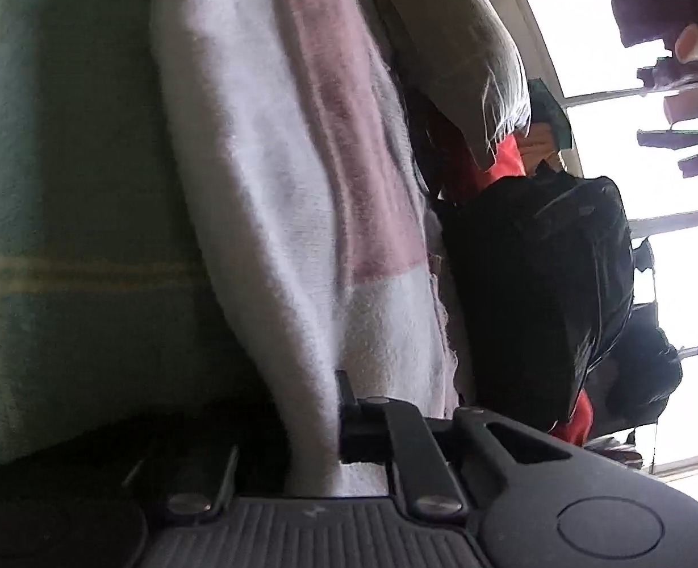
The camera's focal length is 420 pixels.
For the log: distance between the spot at (583, 28) and the green cover located at (17, 177)? Looks like 2.95 m.
Are the camera and the spot at (112, 252) less than 0.17 m apart? Write 1 for yes and 0 for no. 1
How big is the depth gap between the spot at (226, 91) and the spot at (91, 431)? Roughly 0.03 m farther from the camera.
how far is the spot at (354, 270) from the spot at (112, 87) in real life They're about 0.11 m apart.
Estimate the distance from the camera to the green cover located at (17, 177). 0.06 m or so.
